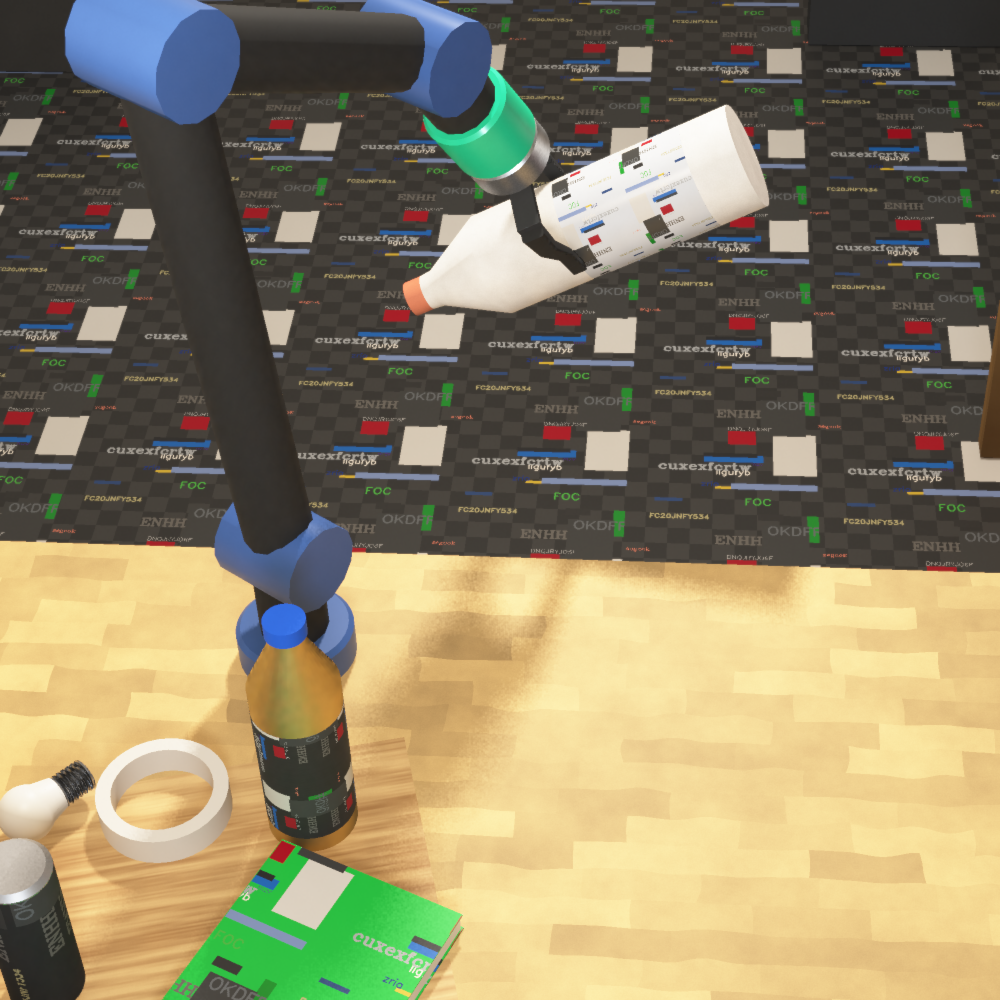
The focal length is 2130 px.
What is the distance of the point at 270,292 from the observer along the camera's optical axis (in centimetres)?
314.8

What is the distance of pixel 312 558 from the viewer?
1.586 metres

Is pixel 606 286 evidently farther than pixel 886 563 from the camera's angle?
Yes

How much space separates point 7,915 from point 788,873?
544 mm

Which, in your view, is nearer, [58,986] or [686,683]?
[58,986]

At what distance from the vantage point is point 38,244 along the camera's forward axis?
325.9cm

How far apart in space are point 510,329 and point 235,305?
1.669 m

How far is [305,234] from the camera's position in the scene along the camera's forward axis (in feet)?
10.673

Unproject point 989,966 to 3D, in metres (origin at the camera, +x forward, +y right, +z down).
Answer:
(1.459, 0.335, 0.319)

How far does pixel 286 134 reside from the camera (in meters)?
3.460

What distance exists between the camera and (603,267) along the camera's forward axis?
1749 mm

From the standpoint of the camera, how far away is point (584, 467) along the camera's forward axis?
283.9cm

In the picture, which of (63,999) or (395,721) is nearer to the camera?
(63,999)

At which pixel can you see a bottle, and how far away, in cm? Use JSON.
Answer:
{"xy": [602, 217], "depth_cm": 171.9}

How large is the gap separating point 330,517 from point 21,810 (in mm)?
1267

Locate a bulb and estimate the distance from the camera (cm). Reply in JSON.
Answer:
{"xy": [43, 802], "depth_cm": 154.9}

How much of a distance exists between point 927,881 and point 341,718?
0.432 metres

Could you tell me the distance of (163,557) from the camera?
70.31 inches

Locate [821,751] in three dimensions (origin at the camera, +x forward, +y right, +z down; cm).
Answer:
(160.5, 24.2, 18.9)
